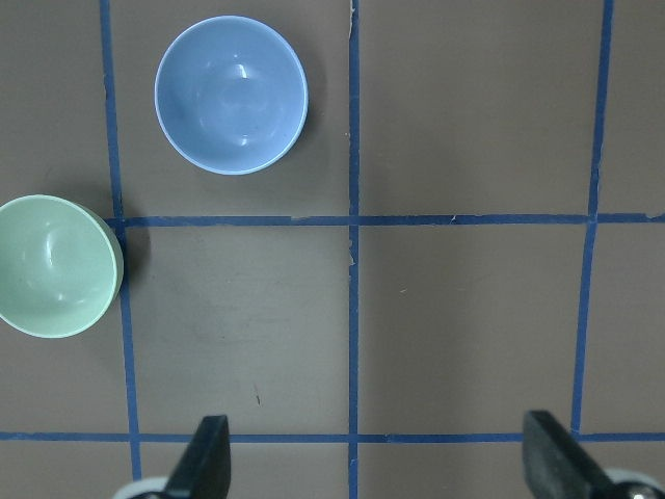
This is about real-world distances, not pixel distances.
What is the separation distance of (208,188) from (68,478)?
36.6 cm

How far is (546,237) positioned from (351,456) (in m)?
0.313

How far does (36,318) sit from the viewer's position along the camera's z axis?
1.544 ft

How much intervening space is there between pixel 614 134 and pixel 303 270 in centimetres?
33.8

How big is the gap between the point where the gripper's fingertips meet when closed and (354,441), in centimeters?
39.6

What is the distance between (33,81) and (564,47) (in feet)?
1.710

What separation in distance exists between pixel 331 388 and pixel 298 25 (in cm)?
37.0

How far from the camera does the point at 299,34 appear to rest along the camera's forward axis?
465 millimetres

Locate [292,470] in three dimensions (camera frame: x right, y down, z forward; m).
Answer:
(-0.047, 0.242, 0.533)

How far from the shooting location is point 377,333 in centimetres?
50.9

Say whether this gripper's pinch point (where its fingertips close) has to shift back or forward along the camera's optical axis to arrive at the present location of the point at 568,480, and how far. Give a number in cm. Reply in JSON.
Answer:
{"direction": "back", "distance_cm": 4.4}

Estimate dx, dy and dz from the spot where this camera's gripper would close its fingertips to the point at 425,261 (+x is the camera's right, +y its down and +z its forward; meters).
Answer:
(0.081, -0.047, 0.337)

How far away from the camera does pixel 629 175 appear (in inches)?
18.92

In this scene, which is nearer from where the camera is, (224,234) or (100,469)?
(224,234)

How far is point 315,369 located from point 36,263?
0.306 metres

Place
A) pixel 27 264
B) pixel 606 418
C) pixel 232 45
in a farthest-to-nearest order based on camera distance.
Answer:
pixel 606 418
pixel 27 264
pixel 232 45

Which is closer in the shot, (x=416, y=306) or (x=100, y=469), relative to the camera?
(x=416, y=306)

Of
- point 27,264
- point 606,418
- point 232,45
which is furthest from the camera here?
point 606,418

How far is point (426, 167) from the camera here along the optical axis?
0.482 m

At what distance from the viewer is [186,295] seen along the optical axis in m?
0.506

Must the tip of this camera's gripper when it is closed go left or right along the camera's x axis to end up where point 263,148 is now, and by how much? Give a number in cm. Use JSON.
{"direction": "left", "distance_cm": 8.1}

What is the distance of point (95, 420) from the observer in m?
0.529

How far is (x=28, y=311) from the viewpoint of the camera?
473 mm

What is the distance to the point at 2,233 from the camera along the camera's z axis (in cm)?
45.8

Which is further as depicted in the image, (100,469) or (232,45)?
(100,469)

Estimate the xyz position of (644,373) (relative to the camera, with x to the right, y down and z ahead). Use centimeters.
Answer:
(33.0, 13.0, 51.2)

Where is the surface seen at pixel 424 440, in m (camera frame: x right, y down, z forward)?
(0.097, 0.206, 0.526)
